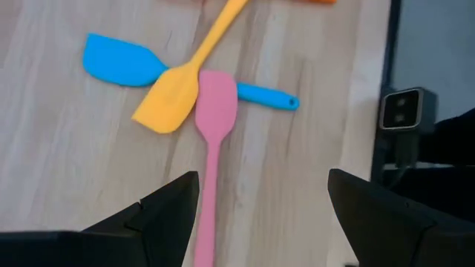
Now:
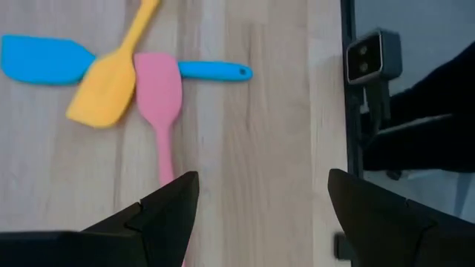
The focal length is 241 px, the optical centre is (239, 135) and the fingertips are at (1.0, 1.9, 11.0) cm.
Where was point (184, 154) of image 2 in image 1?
[227, 169]
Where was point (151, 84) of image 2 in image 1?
[210, 100]
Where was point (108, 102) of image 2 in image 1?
[171, 112]
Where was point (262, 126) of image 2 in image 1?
[299, 154]
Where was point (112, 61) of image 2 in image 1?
[180, 74]
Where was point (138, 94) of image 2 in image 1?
[197, 108]
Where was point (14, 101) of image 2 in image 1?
[87, 95]
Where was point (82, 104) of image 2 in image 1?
[148, 109]
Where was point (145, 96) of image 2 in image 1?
[203, 111]
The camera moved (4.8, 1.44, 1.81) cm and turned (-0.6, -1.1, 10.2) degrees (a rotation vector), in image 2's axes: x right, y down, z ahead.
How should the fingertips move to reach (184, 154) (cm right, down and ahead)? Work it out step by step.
Match in image 1: (227, 169)
Lens distortion: small
Without the rotation = (227, 169) rotated by (0.6, 1.1, -10.2) degrees = (238, 168)
Disparity in x = 238 - 184 = 54 px
Pixels from centre = 238 - 239 = -1 px
Depth = (focal length * move right - pixels from centre * move ahead) / disparity = (241 * 4.8 - (-1) * 1.81) / 54 = (1156.8 - (-1.81)) / 54 = 1158.61 / 54 = 21.5 cm
Right of the camera = (x - centre x) * depth / focal length = (184 - 239) * 21.5 / 241 = -4.9 cm
Down from the camera = (y - centre y) * depth / focal length = (154 - 135) * 21.5 / 241 = 1.7 cm
From the fingertips = (right, down, depth) - fingertips = (-4.9, 1.7, 21.5) - (1.0, 1.9, 11.0) = (-5.9, -0.2, 10.5) cm
Between the fingers? no
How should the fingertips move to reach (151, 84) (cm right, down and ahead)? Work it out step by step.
Match in image 1: (210, 100)
Lens distortion: small
Without the rotation = (210, 100) rotated by (0.6, 1.1, -10.2) degrees = (209, 103)
Disparity in x = 209 - 151 = 58 px
Pixels from centre = 209 - 239 = -30 px
Depth = (focal length * move right - pixels from centre * move ahead) / disparity = (241 * 4.8 - (-30) * 1.81) / 58 = (1156.8 - (-54.3)) / 58 = 1211.1 / 58 = 20.9 cm
Right of the camera = (x - centre x) * depth / focal length = (151 - 239) * 20.9 / 241 = -7.6 cm
Down from the camera = (y - centre y) * depth / focal length = (84 - 135) * 20.9 / 241 = -4.4 cm
From the fingertips = (right, down, depth) - fingertips = (-7.6, -4.4, 20.9) - (1.0, 1.9, 11.0) = (-8.6, -6.3, 9.9) cm
Between the fingers? no
